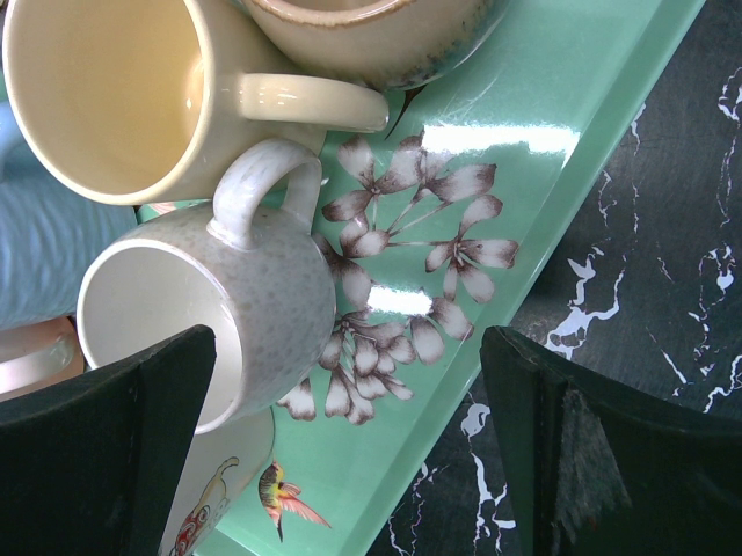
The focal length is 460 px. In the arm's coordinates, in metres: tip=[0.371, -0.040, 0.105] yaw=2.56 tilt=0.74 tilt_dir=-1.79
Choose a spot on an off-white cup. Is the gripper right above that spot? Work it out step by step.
Off-white cup: pixel (140, 97)
Going straight down, the gripper lands at: (402, 284)
Error right in the picture ≈ -0.111 m
Error up in the picture ≈ 0.085 m
Picture right, in the arm's axes = (cos(yaw), sin(yaw)) = (cos(2.56), sin(2.56)) = (-0.836, 0.549)
Picture up, in the arm's axes = (-sin(yaw), cos(yaw)) = (-0.549, -0.836)
Move = error right × picture right + error up × picture up = -0.111 × (-0.836, 0.549) + 0.085 × (-0.549, -0.836) = (0.046, -0.132) m
New position = tip + move = (0.371, -0.040) + (0.046, -0.132) = (0.417, -0.172) m
Distance to move = √(0.046² + (-0.132)²) = 0.140 m
Lined up (within 0.02 m)? 0.140 ≥ 0.02, so no
